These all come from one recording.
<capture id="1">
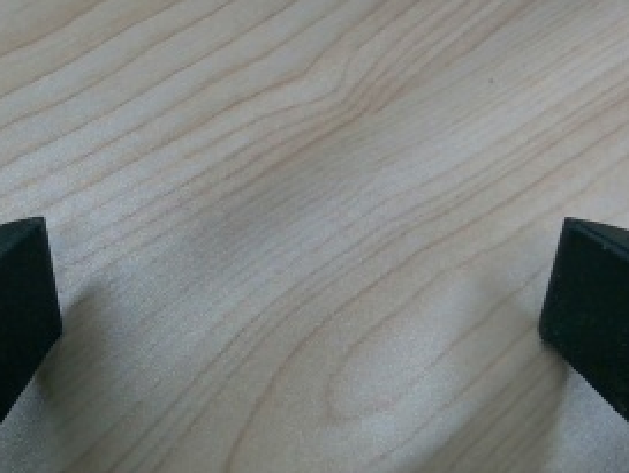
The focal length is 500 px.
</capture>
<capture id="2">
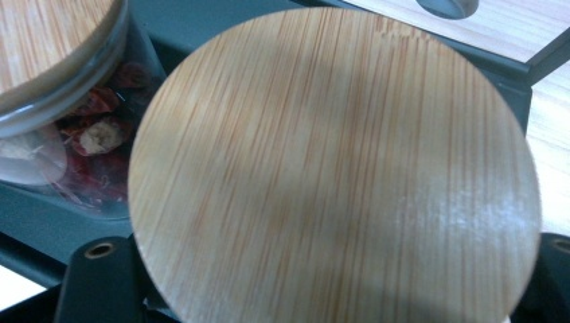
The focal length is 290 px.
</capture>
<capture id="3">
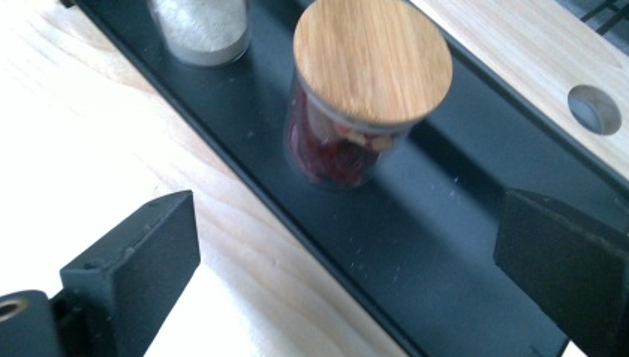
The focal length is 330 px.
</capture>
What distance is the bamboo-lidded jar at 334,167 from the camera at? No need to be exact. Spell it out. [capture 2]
Two inches.
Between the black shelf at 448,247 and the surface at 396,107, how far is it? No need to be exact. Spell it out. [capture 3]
Five inches.
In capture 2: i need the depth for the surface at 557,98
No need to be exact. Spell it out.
Seven inches.
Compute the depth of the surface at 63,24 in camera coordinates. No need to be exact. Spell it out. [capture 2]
Two inches.
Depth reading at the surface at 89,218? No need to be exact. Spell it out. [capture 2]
Five inches.
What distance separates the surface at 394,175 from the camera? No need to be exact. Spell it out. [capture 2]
Two inches.
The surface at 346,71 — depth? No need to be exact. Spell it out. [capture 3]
Five inches.
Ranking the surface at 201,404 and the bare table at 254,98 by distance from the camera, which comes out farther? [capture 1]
The bare table at 254,98.
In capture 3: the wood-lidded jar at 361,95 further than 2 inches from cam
Yes.
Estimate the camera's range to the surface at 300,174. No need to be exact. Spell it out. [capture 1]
Four inches.
